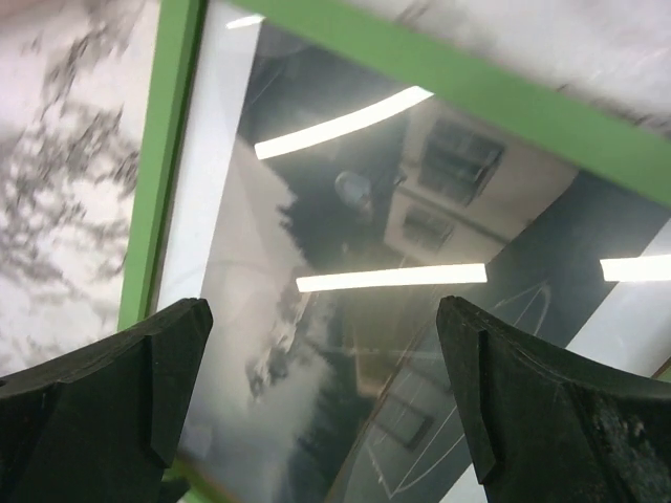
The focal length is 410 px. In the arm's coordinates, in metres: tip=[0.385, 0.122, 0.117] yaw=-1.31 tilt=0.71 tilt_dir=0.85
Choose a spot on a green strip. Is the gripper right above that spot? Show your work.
Green strip: at (180, 21)
Going straight down, the gripper lands at: (404, 240)
Offset right in the picture: about -0.140 m
Offset up in the picture: about 0.126 m
Picture right, in the arm's axes = (cos(yaw), sin(yaw)) = (cos(-1.31), sin(-1.31)) = (0.258, -0.966)
Picture up, in the arm's axes = (-sin(yaw), cos(yaw)) = (0.966, 0.258)
Move = offset right * picture right + offset up * picture up = -0.140 * (0.258, -0.966) + 0.126 * (0.966, 0.258) = (0.086, 0.168) m
Target = tip + move = (0.385, 0.122) + (0.086, 0.168) = (0.471, 0.290) m
Distance to move = sqrt(0.086^2 + 0.168^2) = 0.189 m
Lined up (within 0.02 m)? 0.189 >= 0.02, so no
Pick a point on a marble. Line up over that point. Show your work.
Marble: at (76, 58)
Going straight down, the gripper lands at: (404, 240)
Offset right in the picture: about -0.253 m
Offset up in the picture: about 0.115 m
Picture right, in the arm's axes = (cos(yaw), sin(yaw)) = (cos(-1.31), sin(-1.31)) = (0.258, -0.966)
Picture up, in the arm's axes = (-sin(yaw), cos(yaw)) = (0.966, 0.258)
Move = offset right * picture right + offset up * picture up = -0.253 * (0.258, -0.966) + 0.115 * (0.966, 0.258) = (0.046, 0.274) m
Target = tip + move = (0.385, 0.122) + (0.046, 0.274) = (0.431, 0.396) m
Distance to move = sqrt(0.046^2 + 0.274^2) = 0.278 m
Lined up before the move (within 0.02 m)? 0.278 >= 0.02, so no
